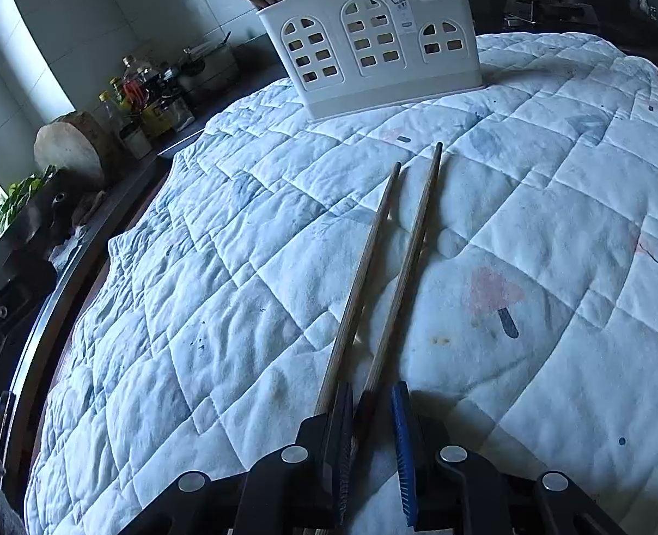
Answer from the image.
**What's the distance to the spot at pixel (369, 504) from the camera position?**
98 mm.

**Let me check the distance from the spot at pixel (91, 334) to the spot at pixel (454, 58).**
434 mm.

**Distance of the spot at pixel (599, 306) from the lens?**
109 mm.

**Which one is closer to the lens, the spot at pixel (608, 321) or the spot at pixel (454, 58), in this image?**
The spot at pixel (608, 321).

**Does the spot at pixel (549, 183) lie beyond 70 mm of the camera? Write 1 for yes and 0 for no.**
1

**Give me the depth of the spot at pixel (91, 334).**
263 mm.

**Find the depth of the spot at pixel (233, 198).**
292 mm.

